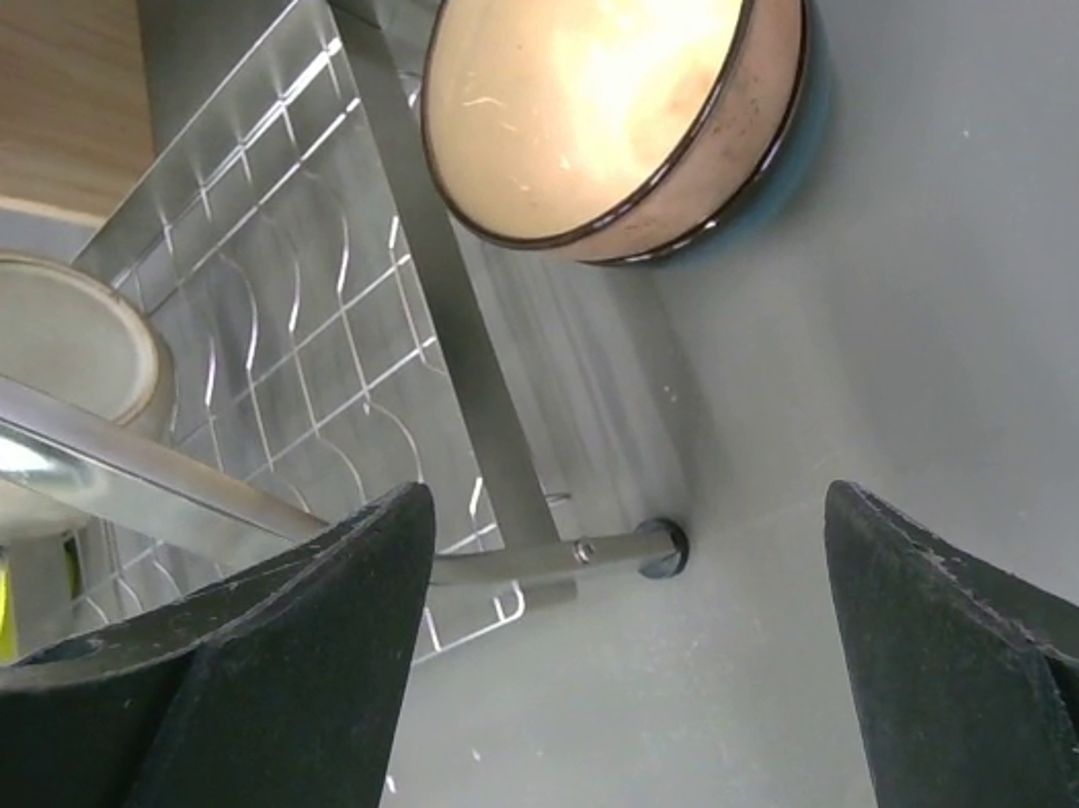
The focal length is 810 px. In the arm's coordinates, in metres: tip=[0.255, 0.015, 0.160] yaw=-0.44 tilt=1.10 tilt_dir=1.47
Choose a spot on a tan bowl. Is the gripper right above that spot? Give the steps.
Tan bowl: pixel (614, 68)
Going straight down, the gripper lands at: (871, 493)
Gap right in the image ≈ -0.068 m
Gap up in the image ≈ 0.146 m
Image right, in the arm's axes = (cos(yaw), sin(yaw)) = (cos(-0.44), sin(-0.44)) = (0.905, -0.426)
Image up, in the arm's axes = (-sin(yaw), cos(yaw)) = (0.426, 0.905)
Move = gap right * image right + gap up * image up = -0.068 * (0.905, -0.426) + 0.146 * (0.426, 0.905) = (0.001, 0.161) m
New position = tip + move = (0.255, 0.015) + (0.001, 0.161) = (0.256, 0.176) m
Distance to move = sqrt(0.001^2 + 0.161^2) = 0.161 m
Lined up (within 0.02 m)? 0.161 >= 0.02, so no
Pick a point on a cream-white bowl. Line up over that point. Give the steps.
Cream-white bowl: pixel (70, 339)
Going straight down, the gripper lands at: (871, 493)
Gap right in the image ≈ -0.345 m
Gap up in the image ≈ 0.070 m
Image right, in the arm's axes = (cos(yaw), sin(yaw)) = (cos(-0.44), sin(-0.44)) = (0.905, -0.426)
Image up, in the arm's axes = (-sin(yaw), cos(yaw)) = (0.426, 0.905)
Move = gap right * image right + gap up * image up = -0.345 * (0.905, -0.426) + 0.070 * (0.426, 0.905) = (-0.282, 0.210) m
New position = tip + move = (0.255, 0.015) + (-0.282, 0.210) = (-0.027, 0.225) m
Distance to move = sqrt((-0.282)^2 + 0.210^2) = 0.352 m
Lined up before the move (within 0.02 m)? 0.352 >= 0.02, so no
